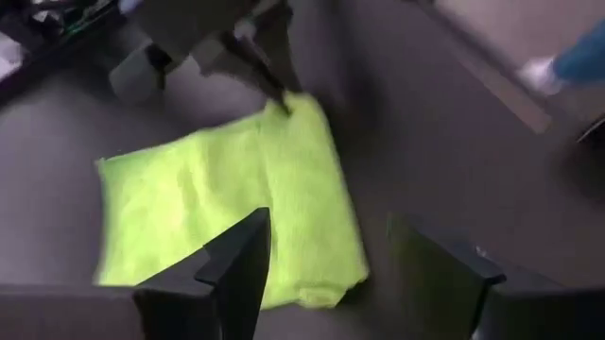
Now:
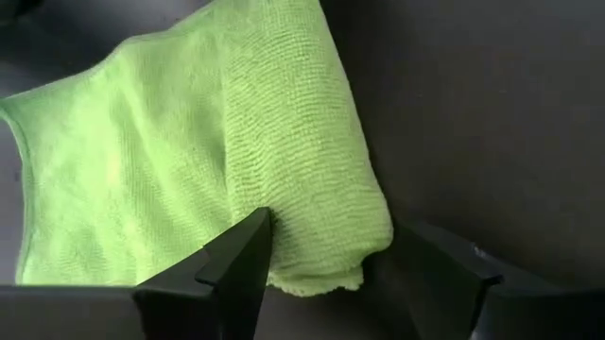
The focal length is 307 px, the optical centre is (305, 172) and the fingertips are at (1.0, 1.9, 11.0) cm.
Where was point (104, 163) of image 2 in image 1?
[170, 212]
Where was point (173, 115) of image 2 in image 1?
[227, 187]
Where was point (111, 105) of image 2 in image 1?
[179, 172]
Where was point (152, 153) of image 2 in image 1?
[208, 211]
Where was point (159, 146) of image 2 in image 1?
[214, 207]
